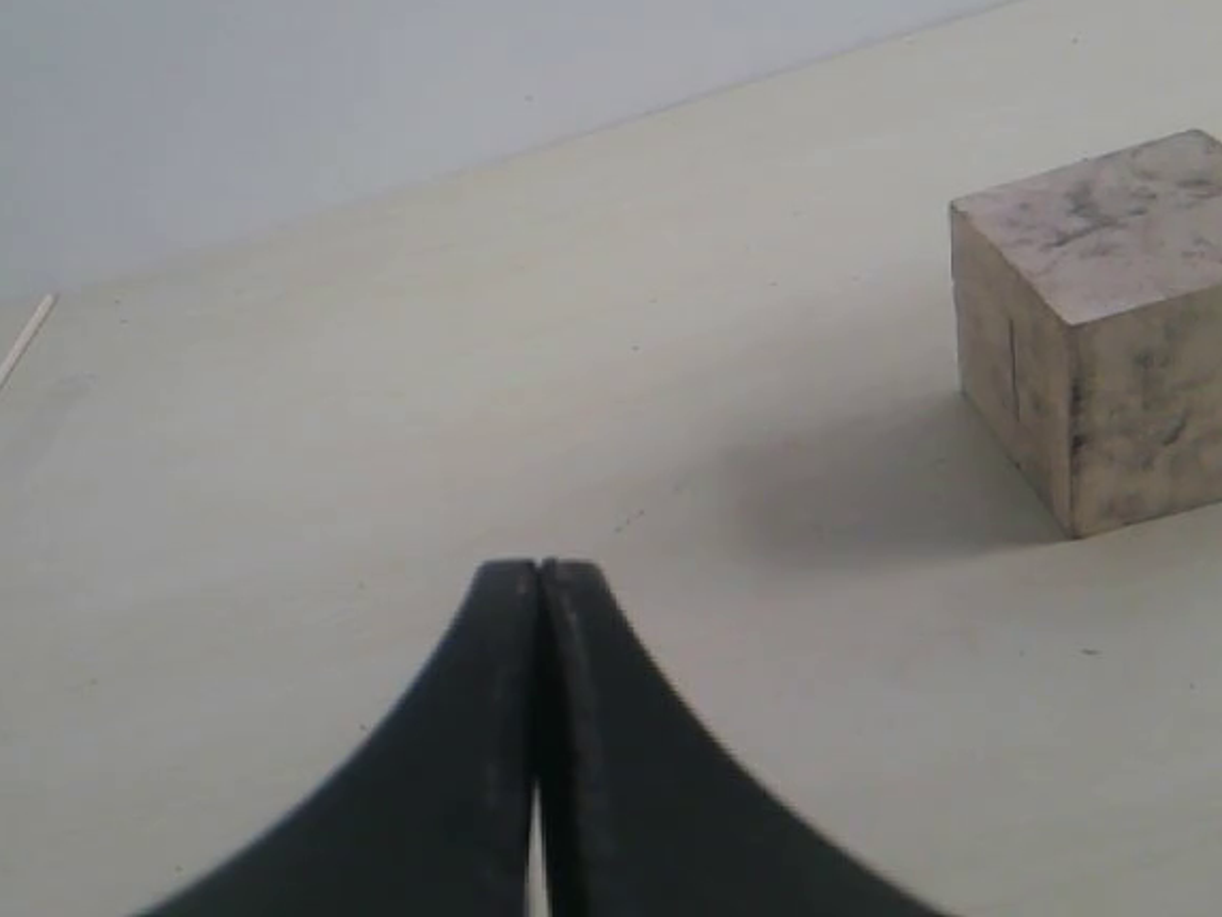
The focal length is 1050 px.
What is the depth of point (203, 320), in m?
0.616
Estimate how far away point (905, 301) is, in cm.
42.4
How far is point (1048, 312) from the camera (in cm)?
27.5
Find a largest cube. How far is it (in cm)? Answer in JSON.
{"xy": [1107, 320], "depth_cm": 26.5}
